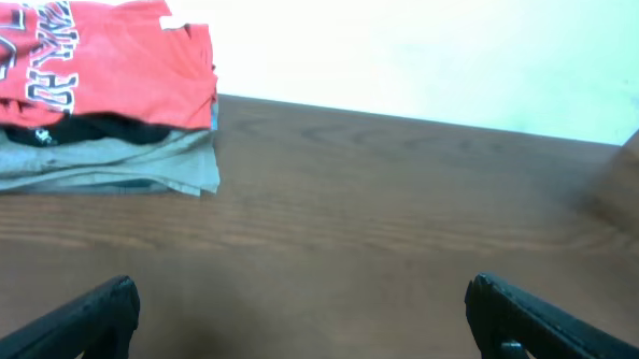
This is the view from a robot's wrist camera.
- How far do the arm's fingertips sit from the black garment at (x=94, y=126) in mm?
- My estimate: 366 millimeters.
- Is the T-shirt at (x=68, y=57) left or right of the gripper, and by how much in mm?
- Best guess: 246 millimeters to the left.
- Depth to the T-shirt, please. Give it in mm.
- The camera is 361 millimeters from the T-shirt.
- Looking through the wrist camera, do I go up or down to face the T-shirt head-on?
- Head up to aim at the T-shirt.
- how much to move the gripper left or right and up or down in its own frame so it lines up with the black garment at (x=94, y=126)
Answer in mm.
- It's 226 millimeters to the left and 51 millimeters down.
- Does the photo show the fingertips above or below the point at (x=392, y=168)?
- The fingertips appear below the point at (x=392, y=168) in the photo.
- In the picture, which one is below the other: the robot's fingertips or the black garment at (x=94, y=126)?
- In the picture, the robot's fingertips are below the black garment at (x=94, y=126).
